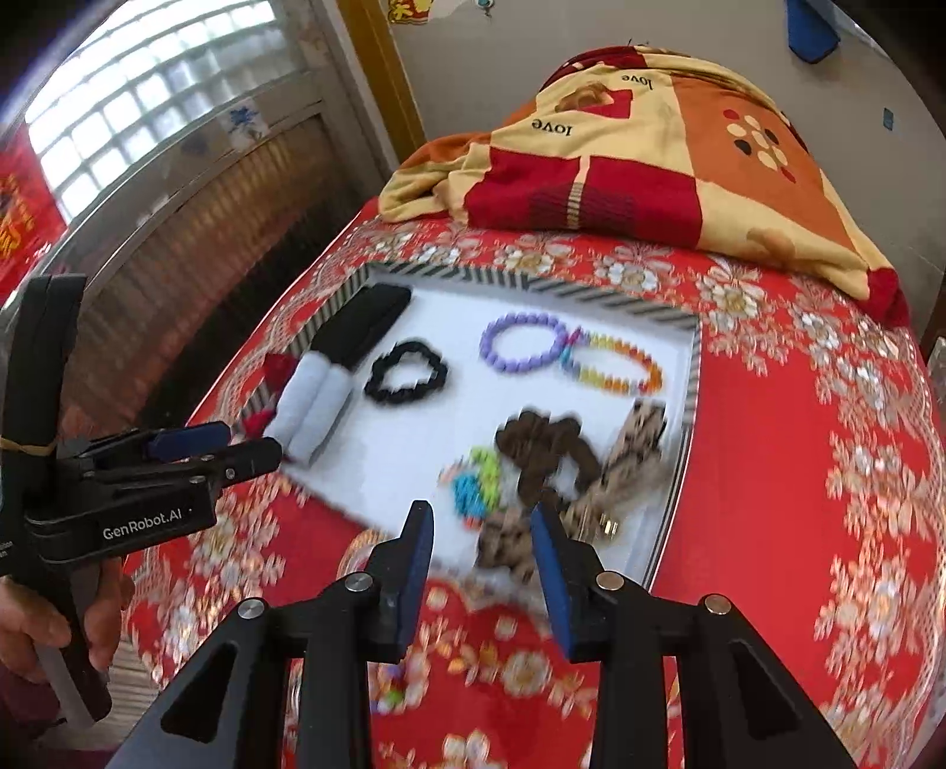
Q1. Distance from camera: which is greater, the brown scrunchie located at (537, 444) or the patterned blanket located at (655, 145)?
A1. the patterned blanket

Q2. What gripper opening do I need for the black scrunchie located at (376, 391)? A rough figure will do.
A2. 7cm

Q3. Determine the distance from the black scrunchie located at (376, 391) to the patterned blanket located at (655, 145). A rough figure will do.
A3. 43cm

